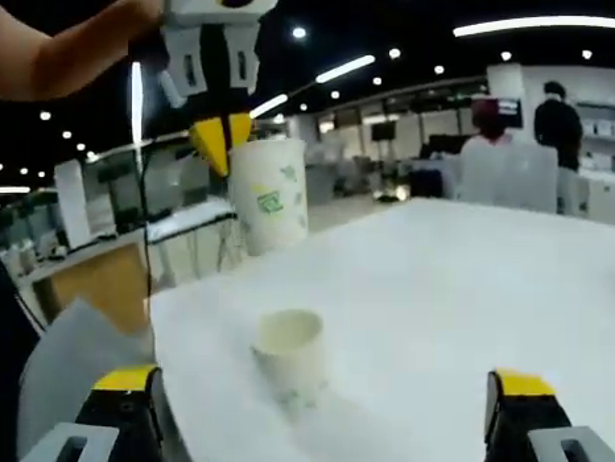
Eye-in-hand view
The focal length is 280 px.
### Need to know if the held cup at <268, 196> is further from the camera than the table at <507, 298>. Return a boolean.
False

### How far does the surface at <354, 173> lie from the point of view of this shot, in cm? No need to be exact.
563 cm

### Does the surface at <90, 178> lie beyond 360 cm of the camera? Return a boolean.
True

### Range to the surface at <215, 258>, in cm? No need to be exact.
77 cm

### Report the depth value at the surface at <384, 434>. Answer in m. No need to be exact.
0.21 m

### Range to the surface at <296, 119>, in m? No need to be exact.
5.67 m

